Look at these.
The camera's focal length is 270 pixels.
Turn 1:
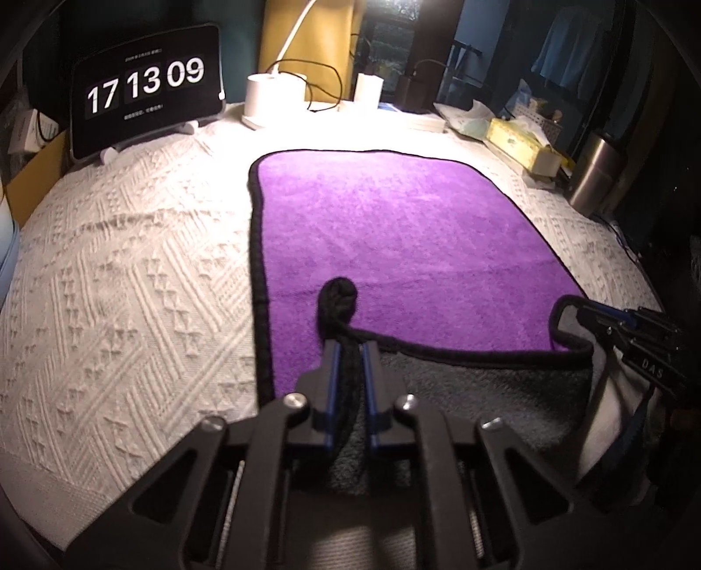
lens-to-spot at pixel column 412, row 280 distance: 176 millimetres
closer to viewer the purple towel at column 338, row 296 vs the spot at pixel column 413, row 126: the purple towel at column 338, row 296
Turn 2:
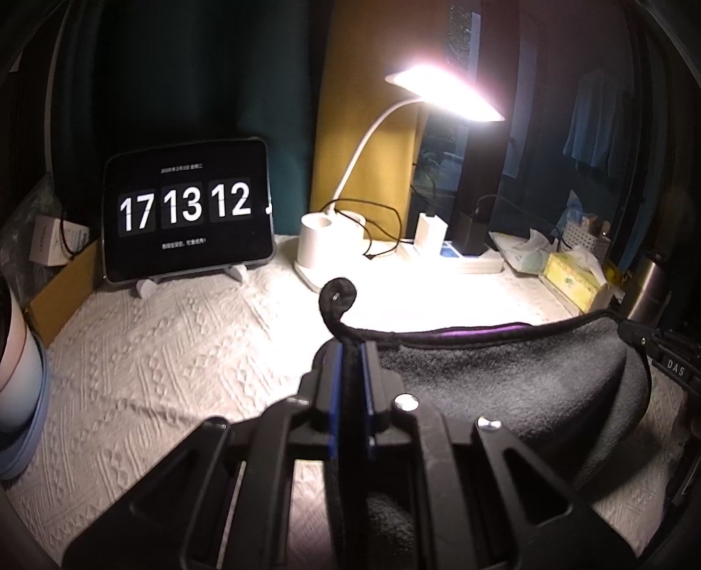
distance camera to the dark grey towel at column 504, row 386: 125 millimetres
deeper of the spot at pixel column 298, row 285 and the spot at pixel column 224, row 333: the spot at pixel column 298, row 285
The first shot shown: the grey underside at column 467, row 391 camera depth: 120 millimetres
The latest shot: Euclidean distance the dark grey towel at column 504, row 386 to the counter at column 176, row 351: 277 millimetres
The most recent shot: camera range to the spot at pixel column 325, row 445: 66 millimetres
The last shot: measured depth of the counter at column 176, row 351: 221 millimetres
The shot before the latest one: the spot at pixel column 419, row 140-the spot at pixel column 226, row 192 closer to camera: the spot at pixel column 226, row 192
